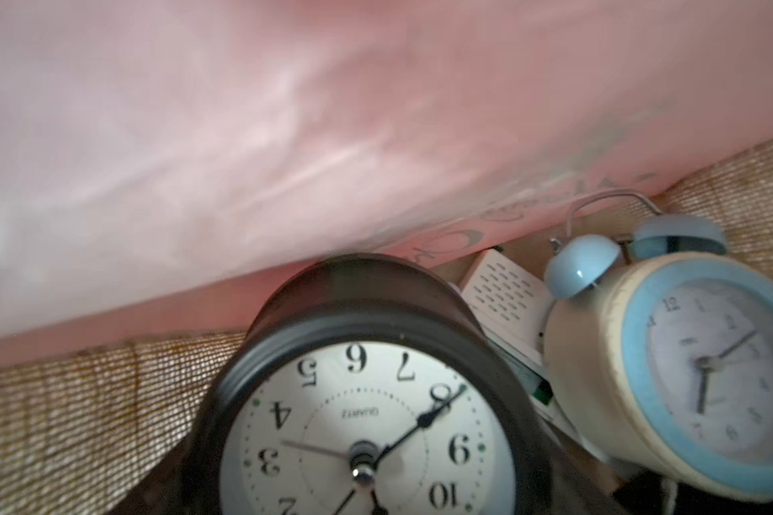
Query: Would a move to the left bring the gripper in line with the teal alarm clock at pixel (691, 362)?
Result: No.
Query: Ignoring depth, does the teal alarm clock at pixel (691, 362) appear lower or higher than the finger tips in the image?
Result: Higher.
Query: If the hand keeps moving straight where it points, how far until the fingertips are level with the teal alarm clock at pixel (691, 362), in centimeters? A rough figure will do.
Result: 3 cm.
